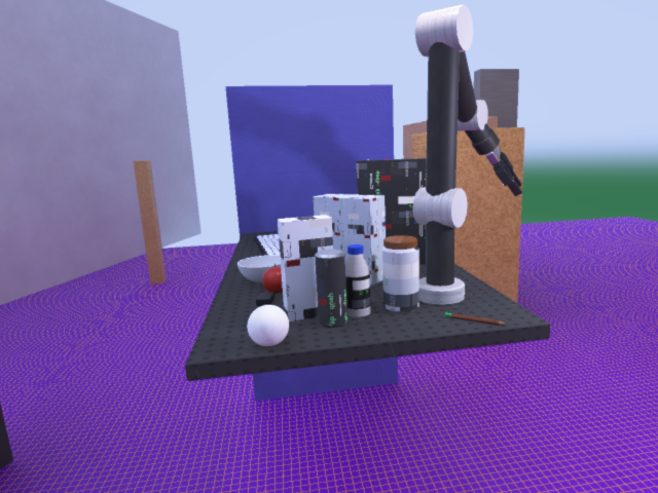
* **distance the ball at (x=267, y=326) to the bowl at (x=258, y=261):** 480 millimetres
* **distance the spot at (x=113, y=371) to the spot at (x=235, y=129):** 1415 millimetres
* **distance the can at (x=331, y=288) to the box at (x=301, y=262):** 83 millimetres
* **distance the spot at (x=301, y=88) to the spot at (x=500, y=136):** 1133 millimetres
